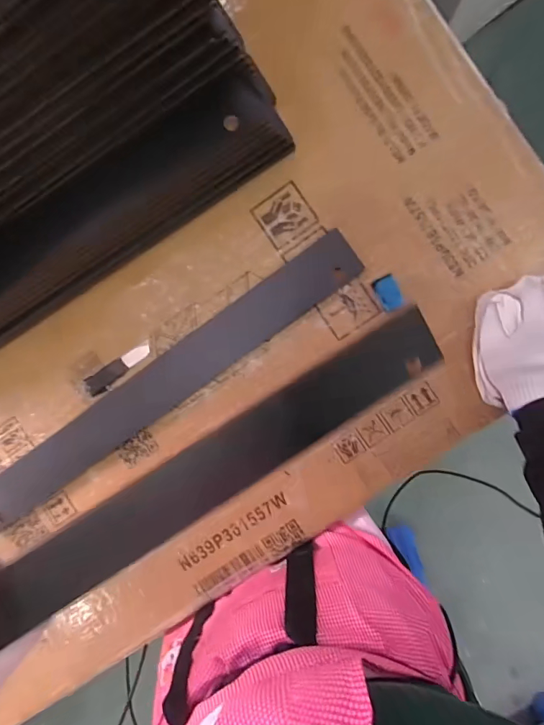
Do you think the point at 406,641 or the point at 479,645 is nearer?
the point at 406,641

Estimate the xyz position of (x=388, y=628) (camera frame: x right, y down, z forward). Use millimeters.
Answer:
(109, 249, 382)

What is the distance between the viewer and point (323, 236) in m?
0.495

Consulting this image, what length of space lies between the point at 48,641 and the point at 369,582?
17.33 inches

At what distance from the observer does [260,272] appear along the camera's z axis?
510 millimetres

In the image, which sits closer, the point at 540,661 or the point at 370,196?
the point at 370,196

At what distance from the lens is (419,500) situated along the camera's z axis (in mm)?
1336

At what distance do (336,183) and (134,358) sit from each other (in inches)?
13.18

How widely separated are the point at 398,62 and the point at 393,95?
0.120 feet

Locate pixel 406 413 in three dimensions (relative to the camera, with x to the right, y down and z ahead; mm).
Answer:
(166, 63, 501)

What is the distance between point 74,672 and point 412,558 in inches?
35.82

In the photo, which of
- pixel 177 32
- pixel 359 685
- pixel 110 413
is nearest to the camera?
pixel 359 685

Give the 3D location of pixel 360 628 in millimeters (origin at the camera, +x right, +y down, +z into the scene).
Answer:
(82, 247, 378)

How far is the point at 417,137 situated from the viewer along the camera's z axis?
0.484 metres

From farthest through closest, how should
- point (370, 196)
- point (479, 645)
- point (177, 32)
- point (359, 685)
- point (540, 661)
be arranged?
point (479, 645) > point (540, 661) > point (370, 196) > point (177, 32) > point (359, 685)

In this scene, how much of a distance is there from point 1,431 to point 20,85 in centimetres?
42.0

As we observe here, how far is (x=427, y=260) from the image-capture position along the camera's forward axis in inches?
19.30

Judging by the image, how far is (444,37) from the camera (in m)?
0.481

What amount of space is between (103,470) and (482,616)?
1293 millimetres

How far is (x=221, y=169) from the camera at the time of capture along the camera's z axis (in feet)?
1.548

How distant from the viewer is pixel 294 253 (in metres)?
0.503

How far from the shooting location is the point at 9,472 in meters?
0.650

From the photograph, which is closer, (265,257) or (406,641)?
(406,641)
